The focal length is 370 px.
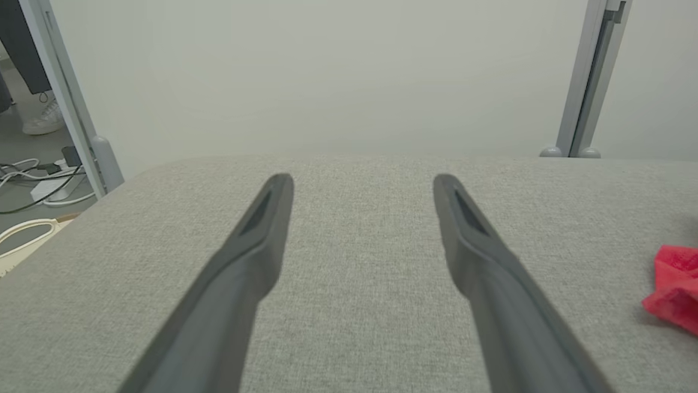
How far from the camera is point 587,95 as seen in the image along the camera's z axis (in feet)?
1.99

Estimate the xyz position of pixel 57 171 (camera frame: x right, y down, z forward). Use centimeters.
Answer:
(-88.8, -7.7, 115.1)

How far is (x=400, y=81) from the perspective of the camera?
63.6 cm

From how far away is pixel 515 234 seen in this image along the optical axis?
0.28m

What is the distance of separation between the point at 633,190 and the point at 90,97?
0.94 metres

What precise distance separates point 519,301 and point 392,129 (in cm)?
64.5

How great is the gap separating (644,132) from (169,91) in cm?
90.5

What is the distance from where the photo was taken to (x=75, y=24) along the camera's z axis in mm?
679

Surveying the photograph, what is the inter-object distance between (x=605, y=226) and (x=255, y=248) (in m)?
0.29

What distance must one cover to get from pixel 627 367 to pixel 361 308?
14.7cm

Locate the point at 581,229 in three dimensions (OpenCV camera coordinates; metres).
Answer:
(0.182, 0.026, 0.275)

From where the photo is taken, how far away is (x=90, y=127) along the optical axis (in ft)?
2.66

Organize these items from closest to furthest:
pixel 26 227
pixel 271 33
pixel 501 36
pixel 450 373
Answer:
1. pixel 450 373
2. pixel 501 36
3. pixel 271 33
4. pixel 26 227

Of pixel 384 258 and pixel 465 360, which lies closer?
pixel 465 360

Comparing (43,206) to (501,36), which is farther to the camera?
(43,206)

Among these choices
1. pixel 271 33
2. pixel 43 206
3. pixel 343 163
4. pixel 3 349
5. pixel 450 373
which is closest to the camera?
pixel 450 373

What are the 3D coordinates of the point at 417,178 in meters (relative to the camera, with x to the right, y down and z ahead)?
(0.071, -0.018, 0.365)

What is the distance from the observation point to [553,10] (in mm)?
531

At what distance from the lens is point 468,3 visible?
21.54 inches

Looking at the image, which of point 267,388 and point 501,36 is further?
point 501,36

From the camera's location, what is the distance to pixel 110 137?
81.6 centimetres

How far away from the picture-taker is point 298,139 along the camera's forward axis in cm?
73.7

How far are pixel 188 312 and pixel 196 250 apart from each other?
245 mm
